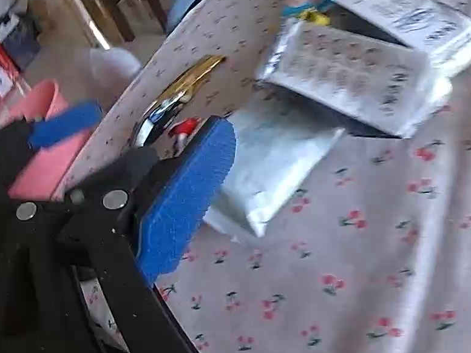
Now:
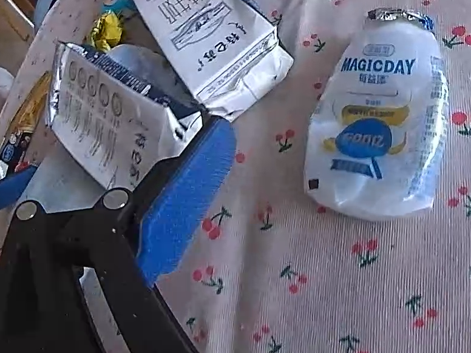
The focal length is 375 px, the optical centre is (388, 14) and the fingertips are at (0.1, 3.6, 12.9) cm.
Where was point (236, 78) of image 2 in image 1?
[451, 53]
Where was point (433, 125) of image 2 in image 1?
out of view
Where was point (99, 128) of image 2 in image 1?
[343, 76]
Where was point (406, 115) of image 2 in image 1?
out of view
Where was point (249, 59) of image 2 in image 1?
[459, 43]
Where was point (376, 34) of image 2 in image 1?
out of view
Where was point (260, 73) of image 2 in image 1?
[464, 54]
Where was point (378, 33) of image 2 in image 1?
out of view
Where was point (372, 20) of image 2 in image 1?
out of view
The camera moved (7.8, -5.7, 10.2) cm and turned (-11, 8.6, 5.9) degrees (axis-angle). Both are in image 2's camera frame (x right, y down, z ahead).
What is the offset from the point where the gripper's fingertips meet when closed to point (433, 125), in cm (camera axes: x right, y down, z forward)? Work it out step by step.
In image 1: out of view, so can't triangulate
Depth by eye: about 14.0 cm
Right of the camera: about 1.7 cm
Down from the camera: about 4.3 cm
Offset = (right, down, depth) - fingertips = (1.7, 4.3, 14.0) - (0.1, 3.6, 12.9) = (1.6, 0.7, 1.1) cm
Between the fingers? maybe
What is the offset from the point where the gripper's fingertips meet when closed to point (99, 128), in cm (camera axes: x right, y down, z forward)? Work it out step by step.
In image 1: (343, 76)
Lens distortion: too large to triangulate
Depth by eye: about 13.7 cm
Right of the camera: about -14.2 cm
Down from the camera: about 5.6 cm
Offset = (right, down, depth) - fingertips = (-14.2, 5.6, 13.7) - (0.1, 3.6, 12.9) = (-14.3, 2.0, 0.8) cm
Between the fingers? no
